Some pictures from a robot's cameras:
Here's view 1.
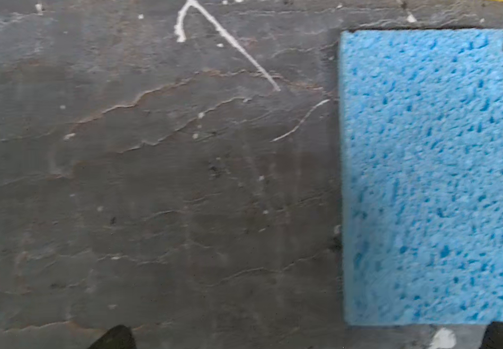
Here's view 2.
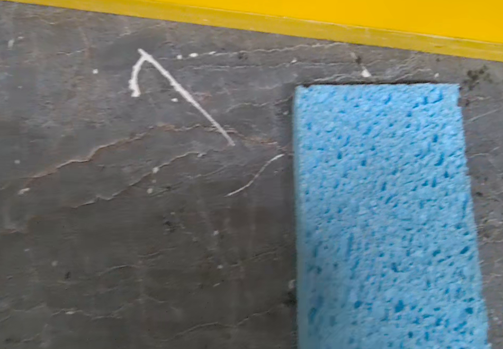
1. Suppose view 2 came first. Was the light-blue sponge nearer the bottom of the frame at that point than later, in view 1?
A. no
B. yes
B.
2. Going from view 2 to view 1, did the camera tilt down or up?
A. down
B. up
A.
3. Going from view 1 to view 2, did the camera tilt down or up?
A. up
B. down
A.
